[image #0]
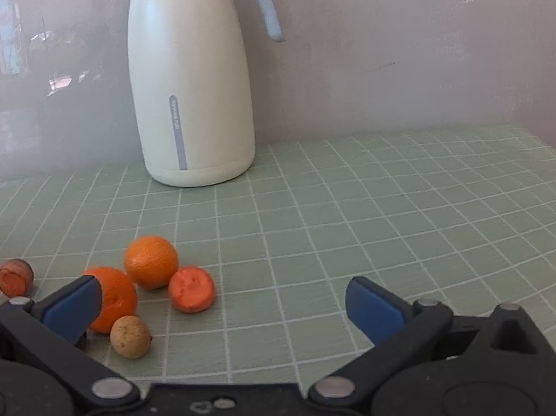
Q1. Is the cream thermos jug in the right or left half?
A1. left

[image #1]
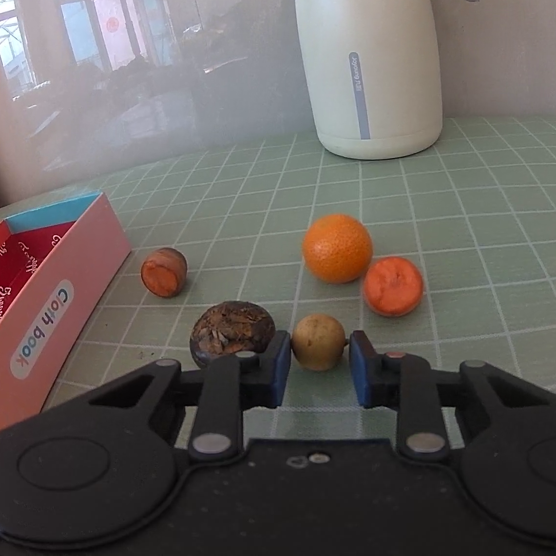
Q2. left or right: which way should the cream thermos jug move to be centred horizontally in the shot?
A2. left

